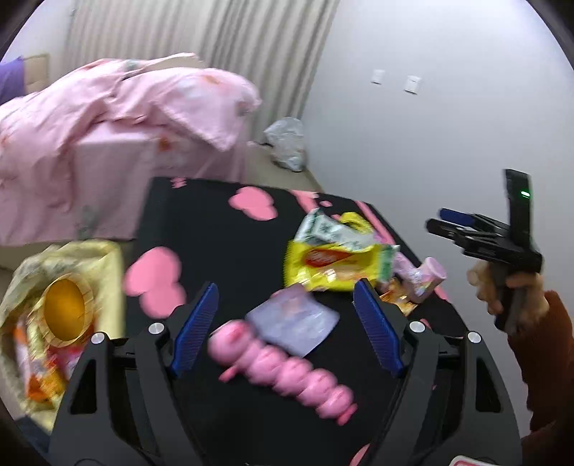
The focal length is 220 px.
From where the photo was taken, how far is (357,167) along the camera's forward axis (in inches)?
47.80

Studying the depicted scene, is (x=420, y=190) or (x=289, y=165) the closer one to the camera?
(x=420, y=190)

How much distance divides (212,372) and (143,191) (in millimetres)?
388

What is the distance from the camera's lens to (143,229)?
0.786ft

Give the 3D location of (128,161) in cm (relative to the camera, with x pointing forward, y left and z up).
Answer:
(33.9, 30.5, 13.2)

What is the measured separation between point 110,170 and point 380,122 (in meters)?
1.19

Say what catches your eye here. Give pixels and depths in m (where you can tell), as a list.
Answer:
- green-and-white wrapper (330, 229): 0.302 m
- pink segmented strip (283, 369): 0.153 m
- lilac packet (294, 319): 0.222 m
- pink cup (427, 276): 0.291 m
- gold-lined cup (65, 315)
- tabletop (215, 222): 0.299 m

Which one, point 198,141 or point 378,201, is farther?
point 378,201

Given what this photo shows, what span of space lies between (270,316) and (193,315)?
0.476ft

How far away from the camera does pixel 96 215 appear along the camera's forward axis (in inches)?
14.88

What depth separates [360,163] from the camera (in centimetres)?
119.4

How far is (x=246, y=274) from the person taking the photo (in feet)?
0.82

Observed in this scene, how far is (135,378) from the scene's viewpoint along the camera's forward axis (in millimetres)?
116

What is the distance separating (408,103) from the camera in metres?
0.80

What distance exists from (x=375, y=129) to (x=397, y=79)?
32.6 cm

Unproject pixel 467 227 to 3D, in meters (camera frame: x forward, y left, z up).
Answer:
(0.242, -0.271, 0.003)

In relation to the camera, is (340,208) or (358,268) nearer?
(358,268)

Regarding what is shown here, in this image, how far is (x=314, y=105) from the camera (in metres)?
1.75
